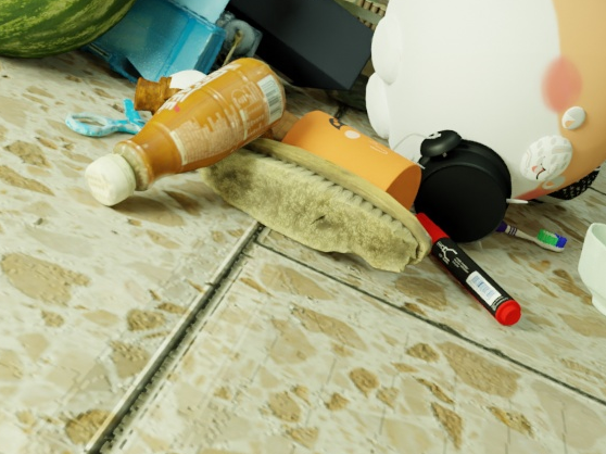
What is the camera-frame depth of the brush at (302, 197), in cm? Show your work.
Opposite edges: (224, 158), (423, 257)
True size parallel to the image plane ≈ 16.6 cm
Size in pixels = √((423 - 224)² + (257 - 158)²) = 222 px
Focal length ≈ 1000 px
Distance = focal length × true size / size in pixels = 1000 × 16.6 / 222 = 74.8 cm
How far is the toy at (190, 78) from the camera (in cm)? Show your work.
Opposite edges: (135, 91), (285, 100)
True size parallel to the image plane ≈ 12.5 cm
Size in pixels = √((285 - 135)² + (100 - 91)²) = 150 px
Distance = focal length × true size / size in pixels = 1000 × 12.5 / 150 = 83.3 cm
